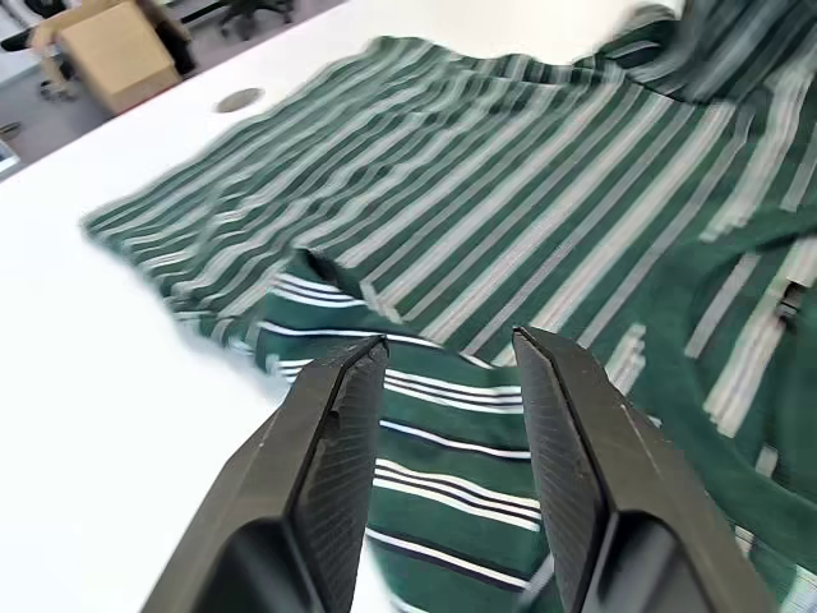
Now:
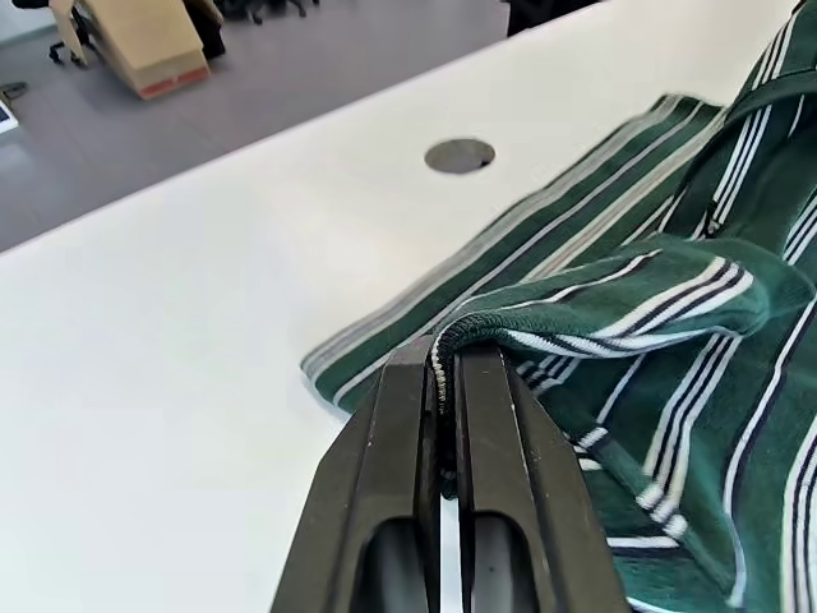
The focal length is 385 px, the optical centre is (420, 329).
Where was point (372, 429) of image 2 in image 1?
on the gripper
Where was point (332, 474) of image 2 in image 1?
on the gripper
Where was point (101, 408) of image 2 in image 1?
out of view
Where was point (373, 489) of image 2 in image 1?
on the gripper
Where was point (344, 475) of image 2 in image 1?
on the gripper
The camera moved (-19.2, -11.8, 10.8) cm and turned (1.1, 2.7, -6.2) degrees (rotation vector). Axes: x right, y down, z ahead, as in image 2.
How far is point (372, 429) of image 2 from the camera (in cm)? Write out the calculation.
In image 1: it moves with the camera, so can't triangulate
Depth ≈ 6.5 cm
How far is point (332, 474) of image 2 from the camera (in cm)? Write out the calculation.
In image 1: it moves with the camera, so can't triangulate
Depth ≈ 6.0 cm
